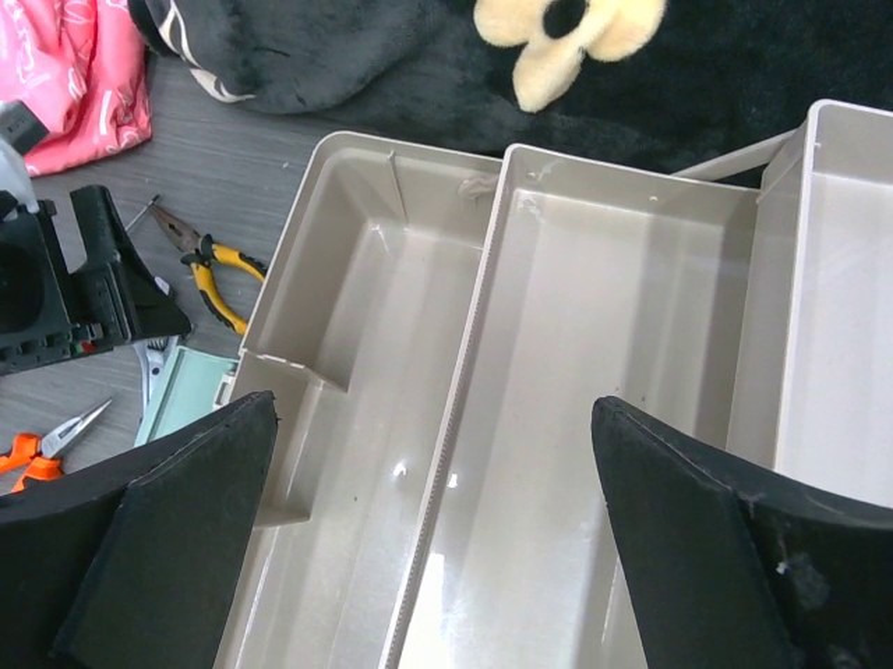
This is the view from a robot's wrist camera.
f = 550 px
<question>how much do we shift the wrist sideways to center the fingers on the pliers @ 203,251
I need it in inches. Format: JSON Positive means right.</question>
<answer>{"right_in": -7.9}</answer>
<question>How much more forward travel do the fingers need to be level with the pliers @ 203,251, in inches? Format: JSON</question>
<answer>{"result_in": 10.8}</answer>
